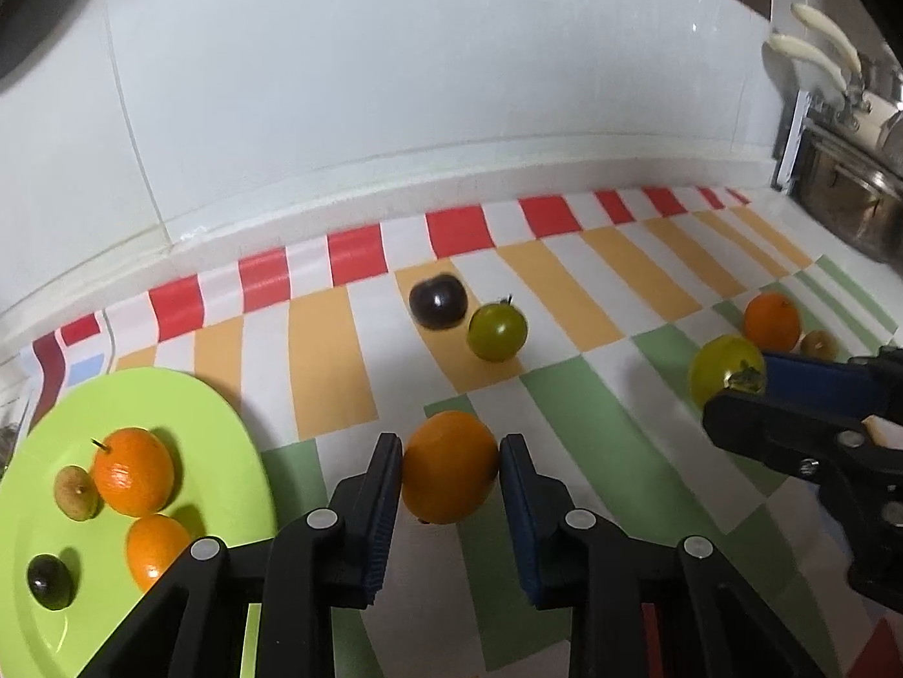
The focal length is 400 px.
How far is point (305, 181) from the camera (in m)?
0.242
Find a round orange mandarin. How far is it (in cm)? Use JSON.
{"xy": [450, 466], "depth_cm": 11.3}
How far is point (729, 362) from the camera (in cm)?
10.1
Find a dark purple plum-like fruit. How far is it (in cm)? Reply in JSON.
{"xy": [436, 301], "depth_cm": 20.1}
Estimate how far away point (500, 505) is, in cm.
14.4
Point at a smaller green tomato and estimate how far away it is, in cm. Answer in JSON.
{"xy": [498, 329], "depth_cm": 18.5}
